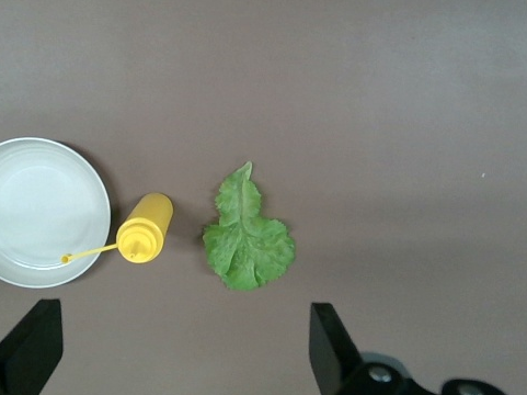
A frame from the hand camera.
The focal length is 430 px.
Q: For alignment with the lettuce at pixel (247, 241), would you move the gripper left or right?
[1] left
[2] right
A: [2] right
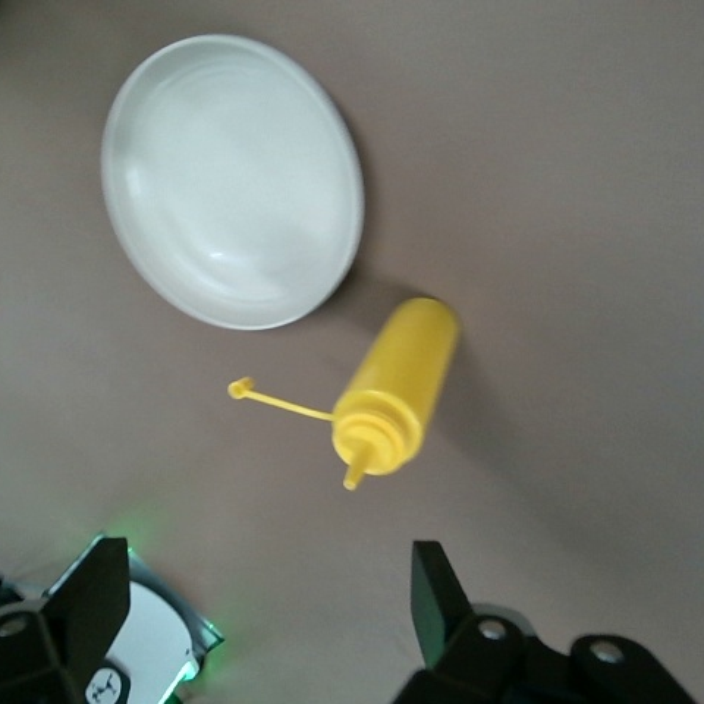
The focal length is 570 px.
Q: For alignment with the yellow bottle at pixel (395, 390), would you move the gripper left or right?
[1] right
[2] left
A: [1] right
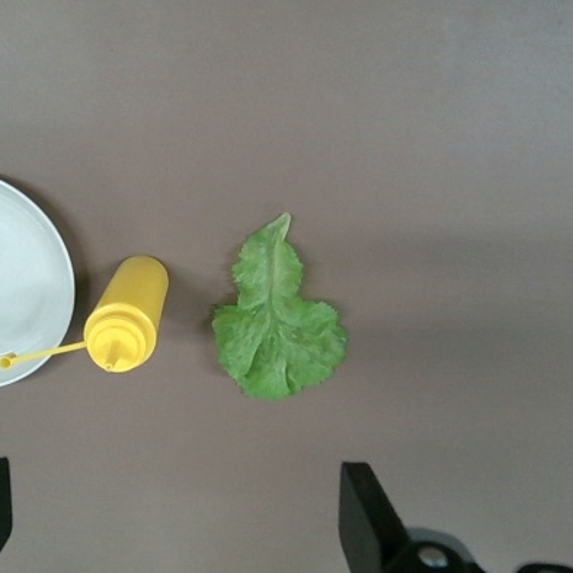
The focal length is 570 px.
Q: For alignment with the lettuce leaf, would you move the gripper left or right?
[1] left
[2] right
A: [2] right
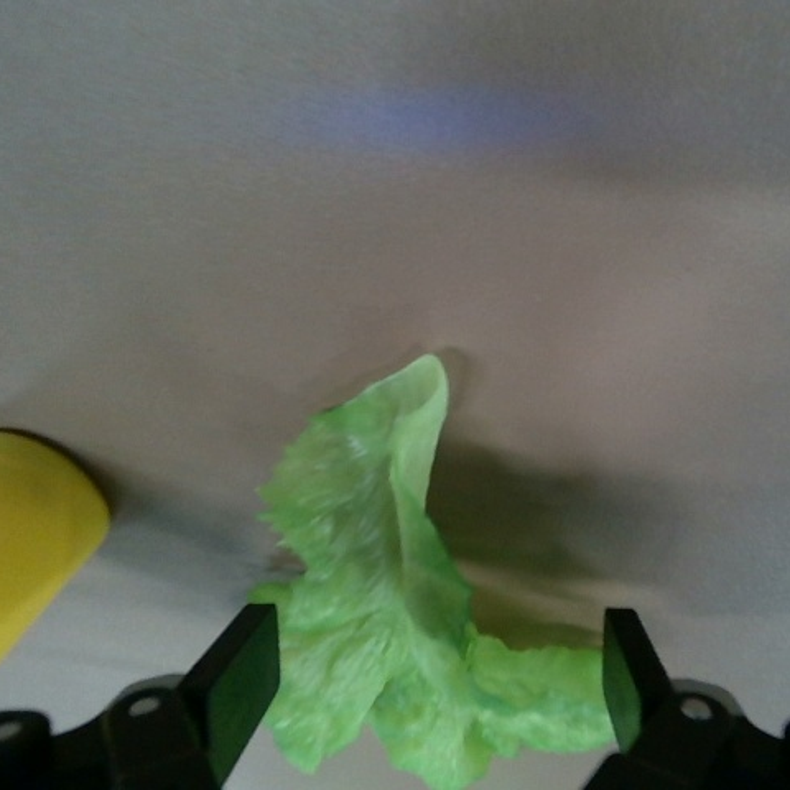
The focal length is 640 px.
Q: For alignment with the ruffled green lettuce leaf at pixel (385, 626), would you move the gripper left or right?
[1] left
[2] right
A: [1] left
